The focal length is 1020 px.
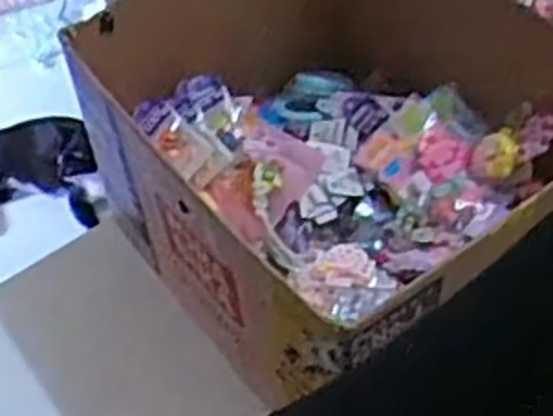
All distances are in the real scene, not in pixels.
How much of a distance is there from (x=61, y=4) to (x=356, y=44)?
140.1 cm

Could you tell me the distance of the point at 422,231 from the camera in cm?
89.4

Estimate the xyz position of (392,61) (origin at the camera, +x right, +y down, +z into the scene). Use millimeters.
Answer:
(116, -146, 1033)

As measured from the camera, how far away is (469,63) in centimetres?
102.5

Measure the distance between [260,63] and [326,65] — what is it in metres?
0.081

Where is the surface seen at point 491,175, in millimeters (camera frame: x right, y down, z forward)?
(187, -29, 900)

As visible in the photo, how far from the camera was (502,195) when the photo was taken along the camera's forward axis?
0.889 metres

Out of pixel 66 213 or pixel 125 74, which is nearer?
pixel 125 74

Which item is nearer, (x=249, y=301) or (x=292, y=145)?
(x=249, y=301)

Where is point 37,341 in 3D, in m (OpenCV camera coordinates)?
(-0.223, 0.125, 0.943)

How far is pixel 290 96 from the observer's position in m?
1.027

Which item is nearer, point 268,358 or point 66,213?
point 268,358

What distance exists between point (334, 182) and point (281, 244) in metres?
0.094

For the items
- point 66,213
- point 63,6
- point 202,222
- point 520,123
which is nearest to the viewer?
point 202,222

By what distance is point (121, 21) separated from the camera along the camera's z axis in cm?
92.2

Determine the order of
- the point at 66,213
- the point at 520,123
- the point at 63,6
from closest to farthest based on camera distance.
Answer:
the point at 520,123, the point at 66,213, the point at 63,6

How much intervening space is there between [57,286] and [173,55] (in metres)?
0.248

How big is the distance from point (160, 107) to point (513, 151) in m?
0.327

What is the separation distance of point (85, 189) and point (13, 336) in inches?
38.46

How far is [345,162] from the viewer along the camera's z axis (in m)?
0.969

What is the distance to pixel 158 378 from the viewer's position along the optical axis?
0.919 meters

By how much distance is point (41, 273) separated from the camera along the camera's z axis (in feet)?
3.280

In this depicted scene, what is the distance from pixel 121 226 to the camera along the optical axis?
3.326 ft
